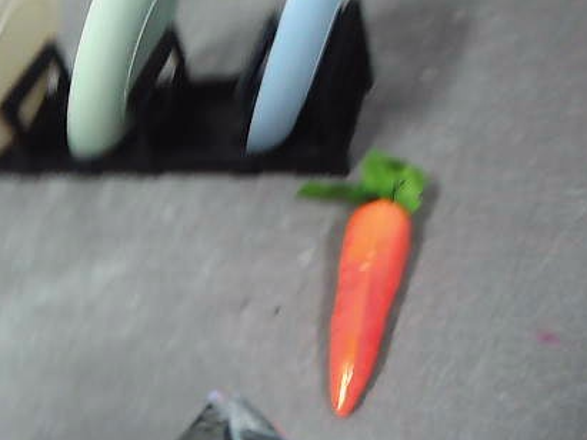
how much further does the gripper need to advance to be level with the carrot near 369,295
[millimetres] Approx. 236 millimetres.
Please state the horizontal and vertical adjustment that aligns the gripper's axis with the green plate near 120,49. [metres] Move the gripper 0.072 metres left and 0.068 metres up.
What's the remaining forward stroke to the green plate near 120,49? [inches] It's 13.8 inches.
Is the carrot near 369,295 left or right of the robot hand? Pretty sure it's right.
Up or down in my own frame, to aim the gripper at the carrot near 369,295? For pointing at the carrot near 369,295, the required vertical shift in the gripper's frame is down.
